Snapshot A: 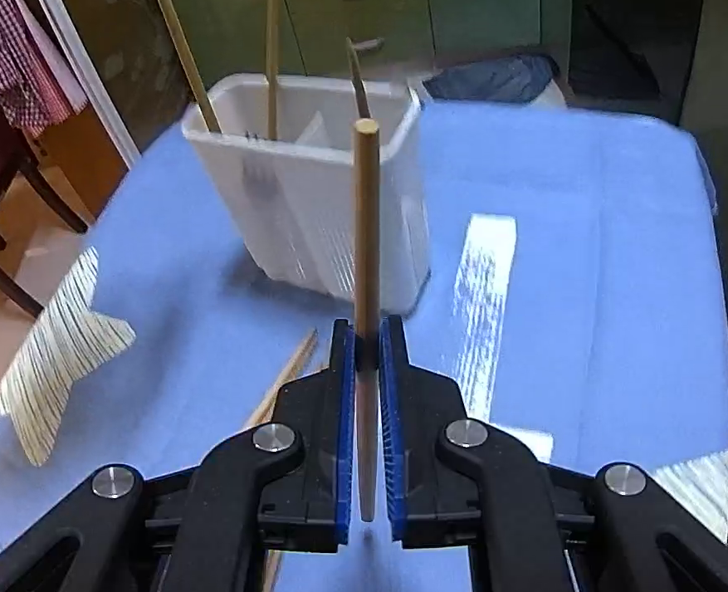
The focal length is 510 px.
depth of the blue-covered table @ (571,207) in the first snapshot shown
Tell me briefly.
It's about 407 millimeters away.
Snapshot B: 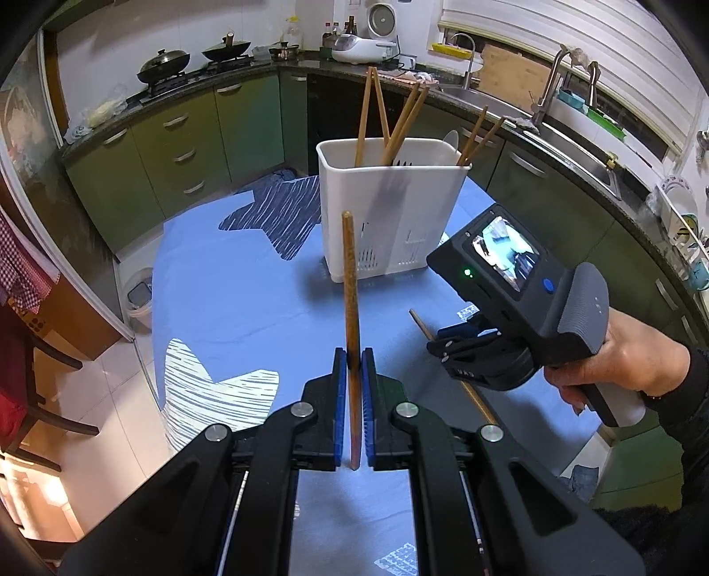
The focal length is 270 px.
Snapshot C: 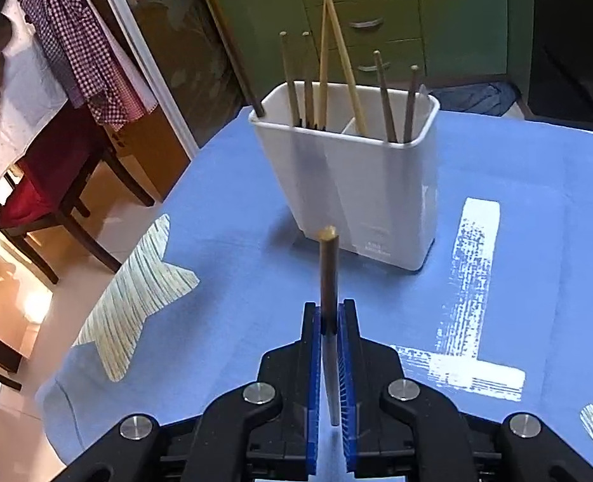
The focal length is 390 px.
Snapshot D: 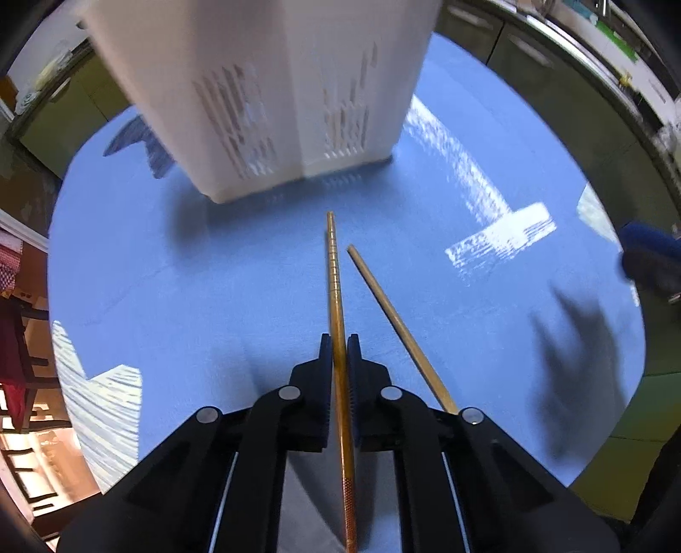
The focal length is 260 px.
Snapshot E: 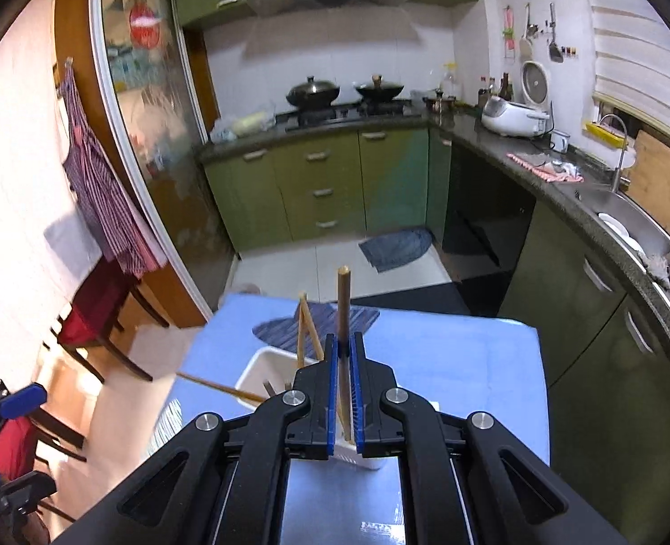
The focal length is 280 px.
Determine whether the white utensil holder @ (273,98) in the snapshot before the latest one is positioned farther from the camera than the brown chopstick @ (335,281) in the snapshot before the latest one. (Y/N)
N
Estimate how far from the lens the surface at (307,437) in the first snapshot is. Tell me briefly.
About 89 millimeters from the camera.
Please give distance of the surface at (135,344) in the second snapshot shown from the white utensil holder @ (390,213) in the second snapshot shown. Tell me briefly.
approx 1299 millimeters
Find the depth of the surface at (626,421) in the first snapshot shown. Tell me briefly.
Around 301 millimeters.
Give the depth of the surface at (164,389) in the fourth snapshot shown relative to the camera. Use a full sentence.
The surface at (164,389) in the fourth snapshot shown sits about 129 millimeters away.
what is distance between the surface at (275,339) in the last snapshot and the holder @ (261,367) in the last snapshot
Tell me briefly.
It comes to 210 millimeters.
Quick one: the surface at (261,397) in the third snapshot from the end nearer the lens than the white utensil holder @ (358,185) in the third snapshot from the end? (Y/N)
Y
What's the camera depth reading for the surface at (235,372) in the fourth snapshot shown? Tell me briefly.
Depth: 134 millimeters.
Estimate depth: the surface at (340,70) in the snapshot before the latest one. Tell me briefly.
Estimated at 88 millimeters.
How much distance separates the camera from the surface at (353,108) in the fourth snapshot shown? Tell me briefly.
It's 114 millimeters away.
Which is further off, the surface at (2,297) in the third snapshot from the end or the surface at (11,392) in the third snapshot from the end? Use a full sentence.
The surface at (2,297) in the third snapshot from the end is the farther one.
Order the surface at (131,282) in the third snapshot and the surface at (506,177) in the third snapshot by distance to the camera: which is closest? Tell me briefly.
The surface at (506,177) in the third snapshot is closer.
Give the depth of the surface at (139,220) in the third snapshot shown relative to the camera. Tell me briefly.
1720 millimeters, roughly.
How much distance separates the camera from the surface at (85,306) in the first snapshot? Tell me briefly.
It's about 444 millimeters away.
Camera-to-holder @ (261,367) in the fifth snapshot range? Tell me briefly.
Its depth is about 254 millimeters.
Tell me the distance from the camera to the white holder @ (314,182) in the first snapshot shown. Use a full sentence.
The camera is 281 millimeters from the white holder @ (314,182) in the first snapshot shown.
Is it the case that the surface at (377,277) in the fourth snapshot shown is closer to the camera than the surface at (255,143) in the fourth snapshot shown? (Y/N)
N
